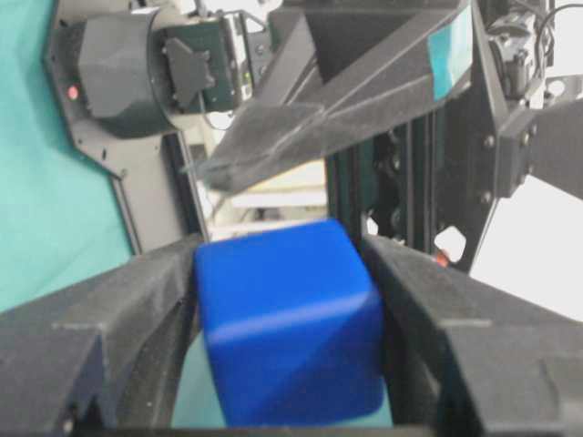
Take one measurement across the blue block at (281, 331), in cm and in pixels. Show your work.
Physical size ≈ 3.8 cm
Edges: (207, 346), (381, 312)
Size in pixels = √((381 − 207)² + (346 − 312)²) = 177 px
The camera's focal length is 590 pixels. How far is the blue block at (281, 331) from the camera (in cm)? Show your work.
Depth = focal length × physical size ÷ size in pixels = 590 × 3.8 ÷ 177 = 12.7 cm
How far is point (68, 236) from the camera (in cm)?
54.2
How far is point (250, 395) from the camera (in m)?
0.132
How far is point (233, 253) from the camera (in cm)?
14.5
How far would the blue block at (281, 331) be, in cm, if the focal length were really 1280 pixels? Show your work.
Depth = focal length × physical size ÷ size in pixels = 1280 × 3.8 ÷ 177 = 27.5 cm
